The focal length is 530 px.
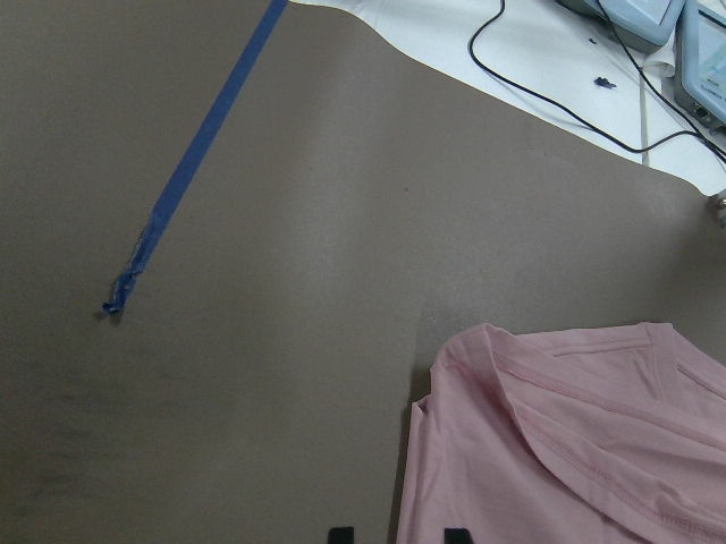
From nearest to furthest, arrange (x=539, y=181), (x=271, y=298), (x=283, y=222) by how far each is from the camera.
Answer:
(x=271, y=298) → (x=283, y=222) → (x=539, y=181)

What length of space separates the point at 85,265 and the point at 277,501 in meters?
0.139

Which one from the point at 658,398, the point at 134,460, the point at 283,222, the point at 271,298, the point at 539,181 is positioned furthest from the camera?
the point at 539,181

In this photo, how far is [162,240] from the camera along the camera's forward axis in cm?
26.3

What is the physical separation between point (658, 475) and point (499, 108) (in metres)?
0.263

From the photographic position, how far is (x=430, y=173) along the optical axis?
34.0cm

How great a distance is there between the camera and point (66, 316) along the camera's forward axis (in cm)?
23.4

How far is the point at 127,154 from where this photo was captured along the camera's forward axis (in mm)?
277

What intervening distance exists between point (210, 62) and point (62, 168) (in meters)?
0.112

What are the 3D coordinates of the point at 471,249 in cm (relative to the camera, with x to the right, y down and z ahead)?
(6.6, -1.5, 32.4)

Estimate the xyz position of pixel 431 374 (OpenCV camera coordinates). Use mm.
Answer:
(36, 53, 279)

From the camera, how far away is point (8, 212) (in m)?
0.245

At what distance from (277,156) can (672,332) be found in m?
0.277

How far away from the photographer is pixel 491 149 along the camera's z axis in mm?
368

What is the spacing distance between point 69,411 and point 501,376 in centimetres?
21.1

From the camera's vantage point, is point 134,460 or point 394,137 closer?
point 134,460

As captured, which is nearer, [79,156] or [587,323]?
[79,156]

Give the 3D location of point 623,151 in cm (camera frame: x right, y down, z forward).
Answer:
(29.0, -13.8, 58.8)

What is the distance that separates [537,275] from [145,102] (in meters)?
0.253

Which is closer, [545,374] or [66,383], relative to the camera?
[66,383]

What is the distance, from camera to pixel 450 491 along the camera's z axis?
0.830ft

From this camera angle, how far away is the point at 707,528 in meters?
0.291

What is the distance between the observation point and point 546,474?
0.897 feet
